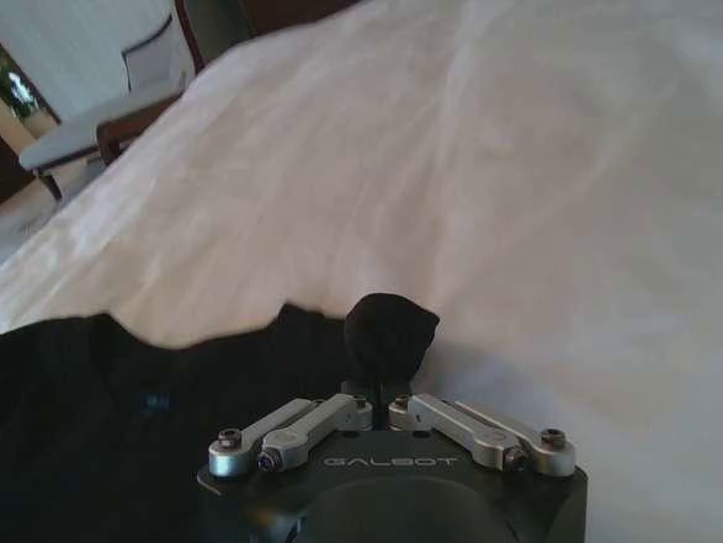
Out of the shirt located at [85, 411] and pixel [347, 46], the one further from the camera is pixel [347, 46].
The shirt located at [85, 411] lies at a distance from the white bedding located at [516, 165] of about 0.342 m.
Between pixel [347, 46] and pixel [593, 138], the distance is 0.579 m.
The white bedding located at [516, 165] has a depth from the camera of 0.353 m.
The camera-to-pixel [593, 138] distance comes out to 0.341 m.
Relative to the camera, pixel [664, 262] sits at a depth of 0.246 m.
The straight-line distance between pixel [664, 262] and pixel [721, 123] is 0.128 m.
